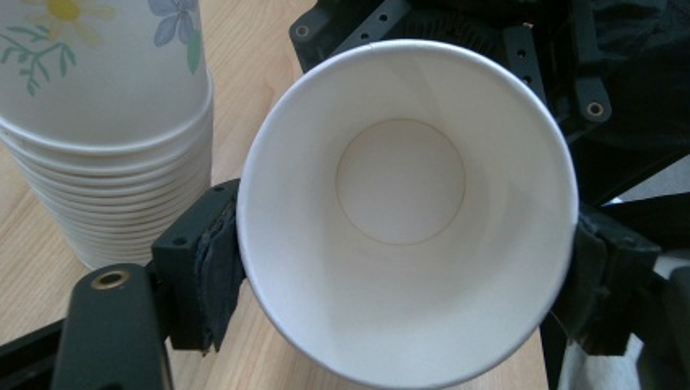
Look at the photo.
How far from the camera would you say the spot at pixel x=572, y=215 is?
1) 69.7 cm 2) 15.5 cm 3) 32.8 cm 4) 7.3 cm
4
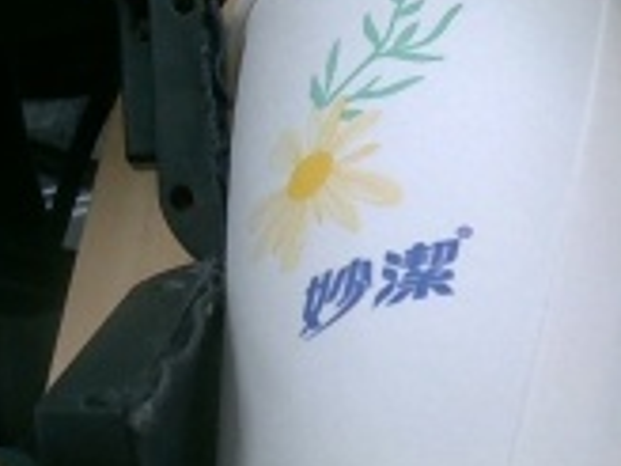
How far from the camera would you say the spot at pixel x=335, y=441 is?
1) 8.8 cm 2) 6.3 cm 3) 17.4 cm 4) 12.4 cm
2
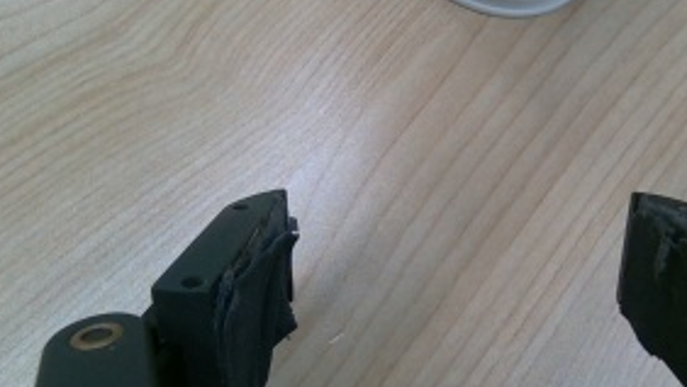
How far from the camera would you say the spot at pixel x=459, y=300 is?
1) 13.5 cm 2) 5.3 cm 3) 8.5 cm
1
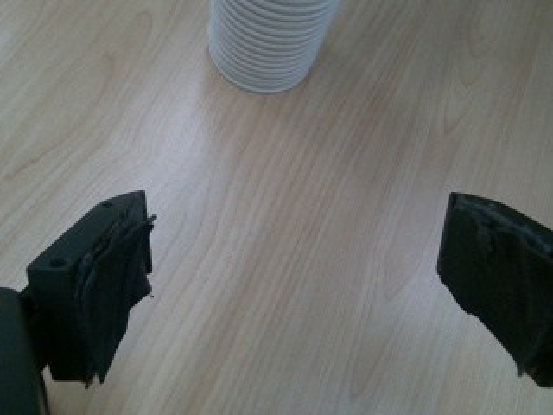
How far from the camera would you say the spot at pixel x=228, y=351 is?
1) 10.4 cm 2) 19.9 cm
2
